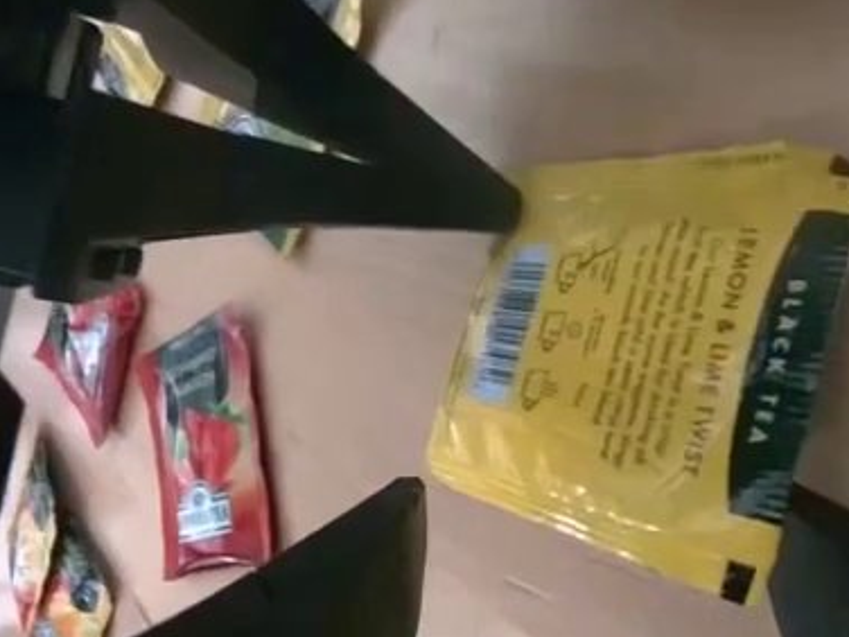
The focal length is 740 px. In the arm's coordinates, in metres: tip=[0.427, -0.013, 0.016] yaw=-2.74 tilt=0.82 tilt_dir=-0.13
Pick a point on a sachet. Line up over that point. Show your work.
Sachet: pixel (642, 328)
Going straight down, the gripper lands at: (629, 511)
Offset right in the image: about -0.001 m
Offset up in the image: about 0.029 m
Image right, in the arm's axes = (cos(yaw), sin(yaw)) = (cos(-2.74), sin(-2.74)) = (-0.920, -0.391)
Image up, in the arm's axes = (-sin(yaw), cos(yaw)) = (0.391, -0.920)
Move = offset right * image right + offset up * image up = -0.001 * (-0.920, -0.391) + 0.029 * (0.391, -0.920) = (0.012, -0.026) m
Target = tip + move = (0.427, -0.013) + (0.012, -0.026) = (0.439, -0.039) m
Length of the move = sqrt(0.012^2 + (-0.026)^2) = 0.029 m
Lined up before the move (within 0.02 m)? 0.029 >= 0.02, so no
